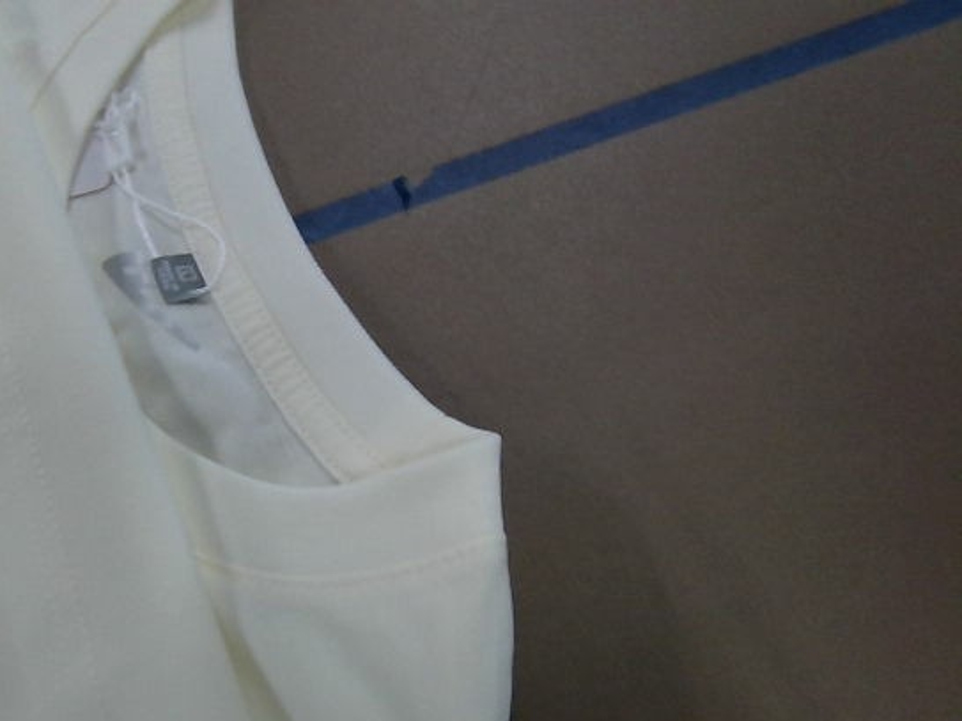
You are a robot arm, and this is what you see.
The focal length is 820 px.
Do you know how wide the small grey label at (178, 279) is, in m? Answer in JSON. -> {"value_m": 0.012}
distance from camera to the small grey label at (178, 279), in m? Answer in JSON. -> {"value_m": 0.228}
